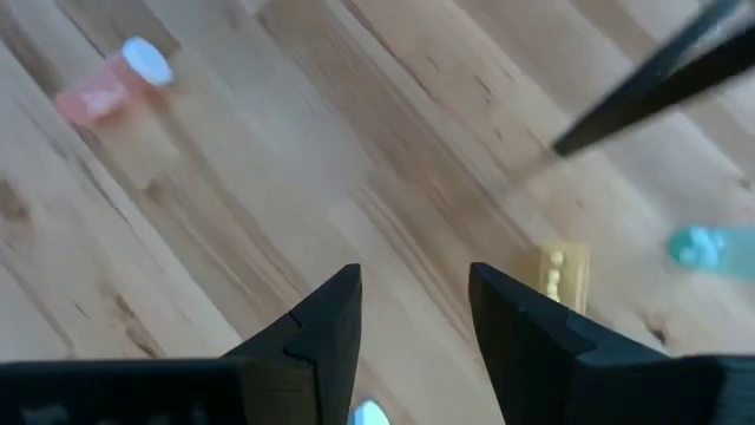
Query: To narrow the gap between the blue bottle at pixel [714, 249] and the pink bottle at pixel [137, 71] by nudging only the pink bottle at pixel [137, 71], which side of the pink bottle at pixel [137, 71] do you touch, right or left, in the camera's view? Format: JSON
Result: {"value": "left"}
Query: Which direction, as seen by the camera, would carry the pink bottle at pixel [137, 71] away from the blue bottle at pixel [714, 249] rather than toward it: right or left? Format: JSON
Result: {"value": "left"}
